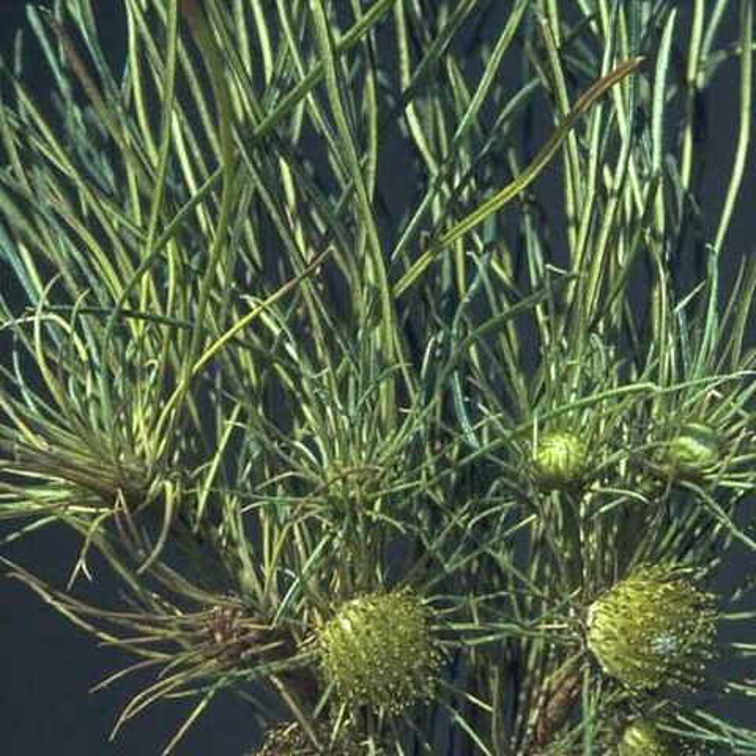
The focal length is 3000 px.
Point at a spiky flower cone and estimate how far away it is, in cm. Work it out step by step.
Position in the image: (652, 629)
Edge pixels: (592, 651), (712, 605)
Size in pixels = sqrt((712 - 592)**2 + (651 - 605)**2) = 129 px
Actual size ~ 3.0 cm
Depth = focal length * actual size / size in pixels = 3000 * 3.0 / 129 = 69.8 cm
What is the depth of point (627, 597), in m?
0.704
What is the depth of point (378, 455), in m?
0.706
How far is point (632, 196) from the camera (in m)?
0.759
